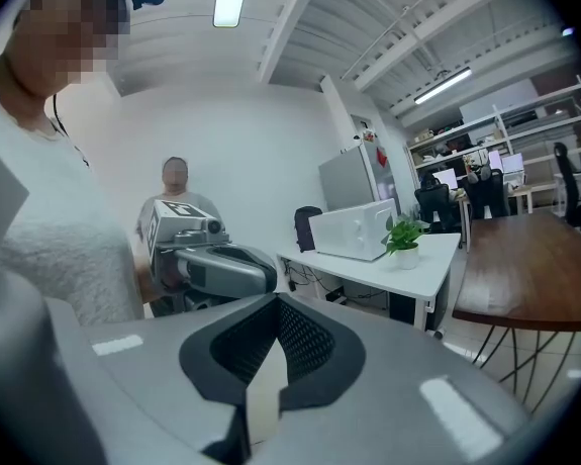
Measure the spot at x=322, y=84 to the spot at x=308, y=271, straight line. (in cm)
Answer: 259 centimetres
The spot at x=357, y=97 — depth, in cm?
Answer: 174 centimetres
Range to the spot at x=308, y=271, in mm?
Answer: 1492 millimetres
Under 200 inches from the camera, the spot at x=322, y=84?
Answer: yep
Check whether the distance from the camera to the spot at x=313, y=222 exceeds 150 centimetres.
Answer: nope
